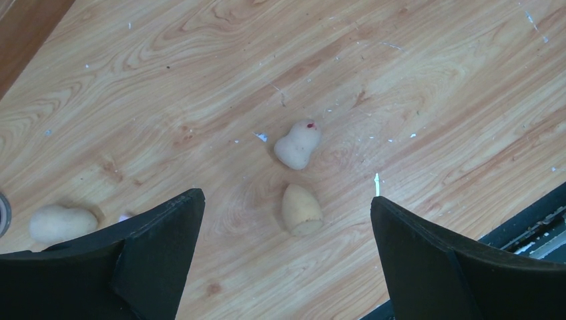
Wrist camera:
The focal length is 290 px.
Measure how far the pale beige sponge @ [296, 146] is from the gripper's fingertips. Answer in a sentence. From the end effector fingertips to the pale beige sponge @ [296, 146] it is 5.4 in.
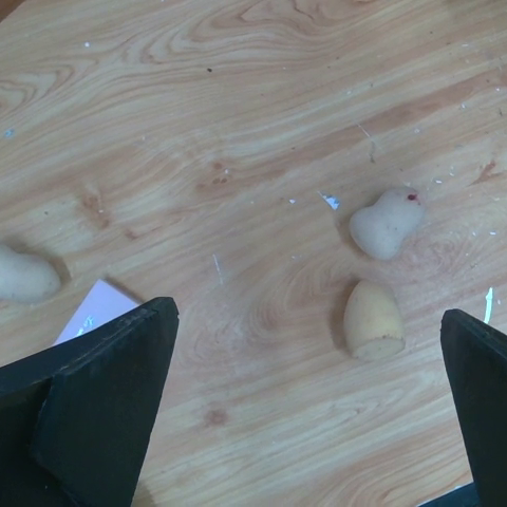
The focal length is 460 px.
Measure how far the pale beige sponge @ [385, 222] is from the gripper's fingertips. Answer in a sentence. From the end effector fingertips to the pale beige sponge @ [385, 222] it is 6.2 in.
